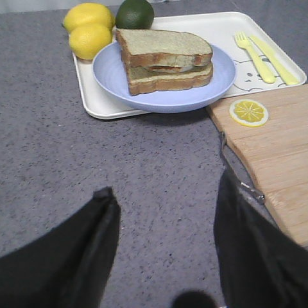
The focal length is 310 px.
Find the distance between the plate seen at (112, 77) and the sandwich seen at (165, 59).

approximately 4.2 inches

The plate seen at (112, 77) — depth?

approximately 20.0 inches

Does the lime seen at (135, 12) or the spot at pixel (195, 106) sit farther from the camera?

the lime seen at (135, 12)

If I'm looking through this camera, how far away is the spot at pixel (100, 179)?

approximately 15.5 inches

Along the viewing direction, how far away is the sandwich seen at (165, 59)?

approximately 17.4 inches

the depth at the spot at pixel (285, 164)?

approximately 15.4 inches

distance camera the spot at pixel (47, 167)

approximately 15.9 inches

Work out how far the spot at pixel (289, 127) is from the camera's viewpoint.

approximately 17.1 inches

